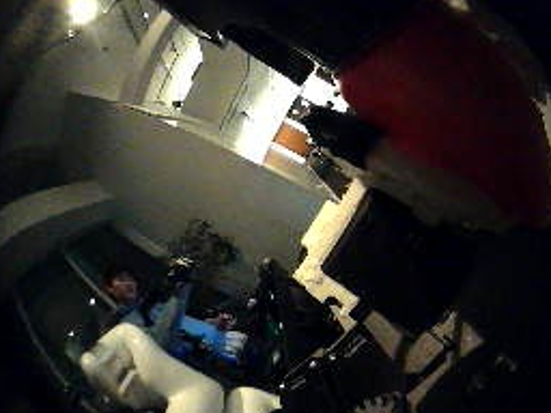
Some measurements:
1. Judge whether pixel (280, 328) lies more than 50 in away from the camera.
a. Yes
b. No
b
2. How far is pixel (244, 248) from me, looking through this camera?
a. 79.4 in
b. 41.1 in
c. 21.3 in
a
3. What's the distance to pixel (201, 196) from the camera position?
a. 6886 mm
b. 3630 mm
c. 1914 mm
c
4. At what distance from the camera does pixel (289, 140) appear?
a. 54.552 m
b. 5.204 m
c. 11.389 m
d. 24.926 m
b
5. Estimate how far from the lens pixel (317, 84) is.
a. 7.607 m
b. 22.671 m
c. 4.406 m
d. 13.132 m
c
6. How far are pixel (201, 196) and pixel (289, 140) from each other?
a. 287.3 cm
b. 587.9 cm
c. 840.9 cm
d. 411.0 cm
d
